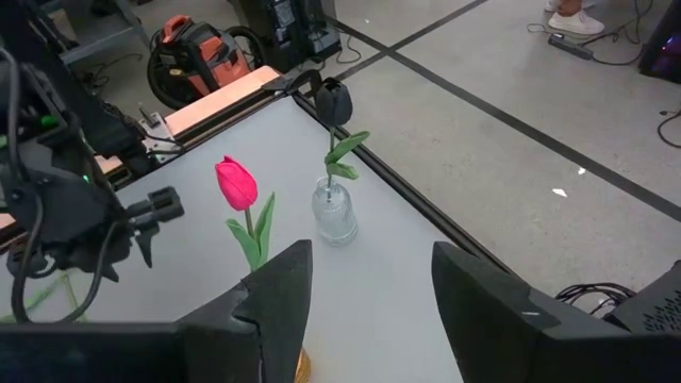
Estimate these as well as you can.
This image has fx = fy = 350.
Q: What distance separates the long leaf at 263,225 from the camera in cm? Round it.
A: 31 cm or so.
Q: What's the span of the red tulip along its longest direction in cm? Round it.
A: That's around 4 cm.
